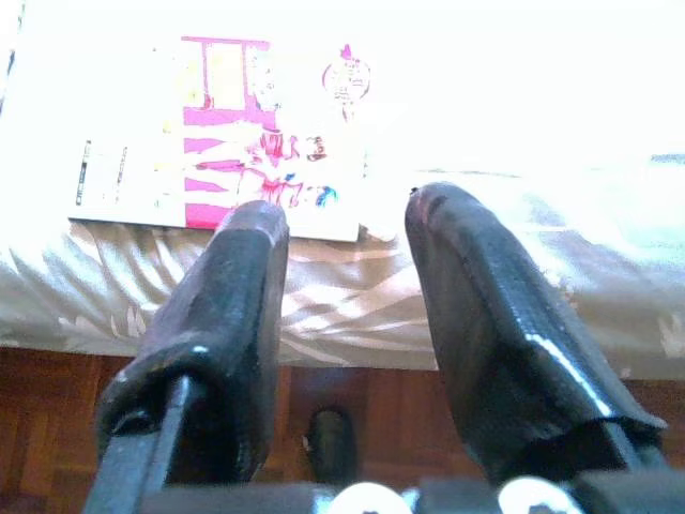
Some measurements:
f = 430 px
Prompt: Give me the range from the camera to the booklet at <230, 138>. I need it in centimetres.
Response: 31.1 centimetres, roughly.

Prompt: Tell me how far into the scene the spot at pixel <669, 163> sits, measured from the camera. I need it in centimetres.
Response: Its depth is about 30.8 centimetres.

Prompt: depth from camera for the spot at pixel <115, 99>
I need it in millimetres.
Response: Roughly 318 millimetres from the viewpoint.

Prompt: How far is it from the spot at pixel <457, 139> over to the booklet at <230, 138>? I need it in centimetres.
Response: Somewhere around 16.6 centimetres.

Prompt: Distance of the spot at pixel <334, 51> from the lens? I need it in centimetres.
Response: It's 31.5 centimetres away.

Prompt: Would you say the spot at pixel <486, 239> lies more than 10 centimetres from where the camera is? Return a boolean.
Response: False

